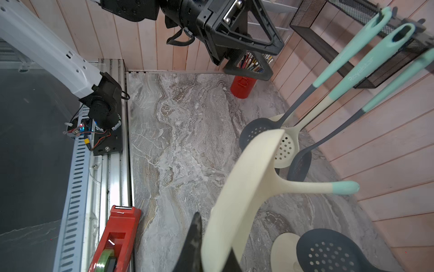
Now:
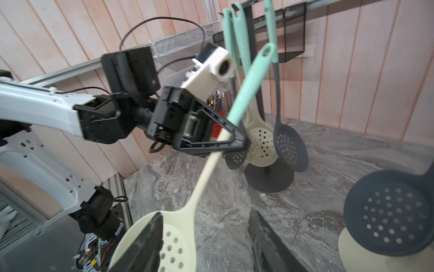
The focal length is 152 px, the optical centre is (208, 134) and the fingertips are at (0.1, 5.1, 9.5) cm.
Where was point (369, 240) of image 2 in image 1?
[305, 263]
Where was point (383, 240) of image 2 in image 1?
[313, 270]
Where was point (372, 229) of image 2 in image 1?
[311, 258]
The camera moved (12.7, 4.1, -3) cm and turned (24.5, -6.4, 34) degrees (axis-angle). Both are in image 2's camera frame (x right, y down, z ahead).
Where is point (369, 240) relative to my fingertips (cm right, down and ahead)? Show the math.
Match in image 1: (305, 263)
Lens distortion: small, but non-square pixels can throw off triangulation
Estimated depth ≈ 20.0 cm
Right of the camera ≈ 21.3 cm
Down from the camera ≈ 13.1 cm
Offset = (right, down, depth) - fingertips = (21.3, 13.1, 20.0) - (0.1, 5.1, 9.5) = (21.2, 8.0, 10.5) cm
Between the fingers? no
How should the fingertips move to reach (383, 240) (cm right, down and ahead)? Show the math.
Match in image 1: (313, 270)
Lens distortion: small, but non-square pixels can throw off triangulation
Estimated depth ≈ 19.2 cm
Right of the camera ≈ 22.2 cm
Down from the camera ≈ 12.5 cm
Offset = (right, down, depth) - fingertips = (22.2, 12.5, 19.2) - (0.1, 5.1, 9.5) = (22.1, 7.4, 9.7) cm
Between the fingers? no
